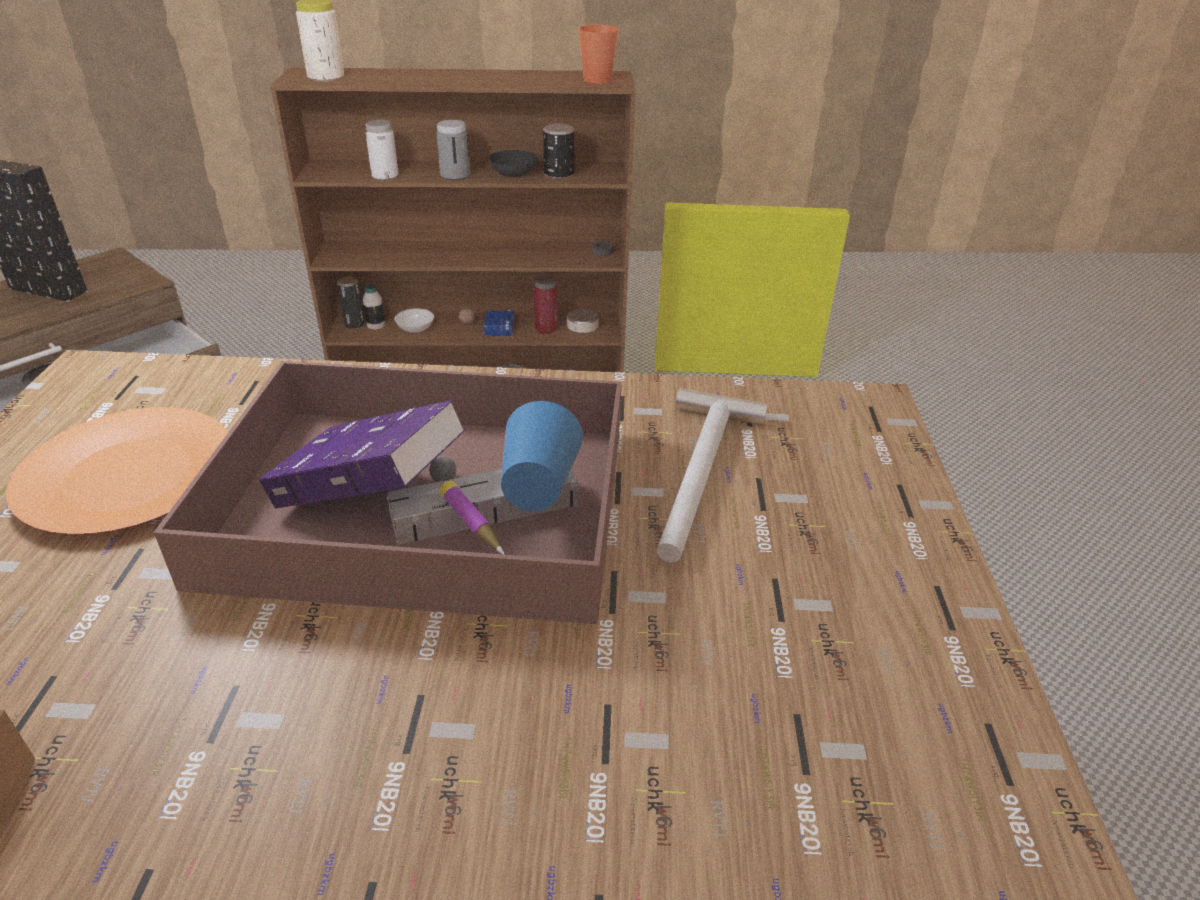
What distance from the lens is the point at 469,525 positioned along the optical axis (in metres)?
0.829

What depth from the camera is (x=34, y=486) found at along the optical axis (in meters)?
0.913

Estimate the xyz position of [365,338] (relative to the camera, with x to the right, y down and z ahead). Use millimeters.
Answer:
(-623, -296, 2278)

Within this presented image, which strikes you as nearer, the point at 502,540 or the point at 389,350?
the point at 502,540

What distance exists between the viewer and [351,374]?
1.004m

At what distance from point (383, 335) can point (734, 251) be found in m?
0.981

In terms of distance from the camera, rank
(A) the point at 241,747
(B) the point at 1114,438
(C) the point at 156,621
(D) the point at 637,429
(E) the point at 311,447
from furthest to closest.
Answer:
(B) the point at 1114,438 → (D) the point at 637,429 → (E) the point at 311,447 → (C) the point at 156,621 → (A) the point at 241,747

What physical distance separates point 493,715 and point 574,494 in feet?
0.886

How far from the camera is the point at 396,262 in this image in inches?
85.06

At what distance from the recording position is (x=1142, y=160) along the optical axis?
3162 millimetres

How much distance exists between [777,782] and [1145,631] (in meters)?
1.526

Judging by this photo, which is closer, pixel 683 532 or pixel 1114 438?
pixel 683 532

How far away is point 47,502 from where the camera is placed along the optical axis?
89.5cm

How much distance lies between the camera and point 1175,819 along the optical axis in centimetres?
146.3

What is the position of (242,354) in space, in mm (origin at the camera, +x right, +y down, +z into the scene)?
(-1097, -293, 2630)

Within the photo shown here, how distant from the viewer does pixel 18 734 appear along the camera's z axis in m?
0.646

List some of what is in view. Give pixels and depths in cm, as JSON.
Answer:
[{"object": "plate", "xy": [113, 470], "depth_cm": 94.9}, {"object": "cup", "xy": [539, 454], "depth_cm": 80.7}]

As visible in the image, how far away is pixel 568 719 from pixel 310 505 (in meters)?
0.384
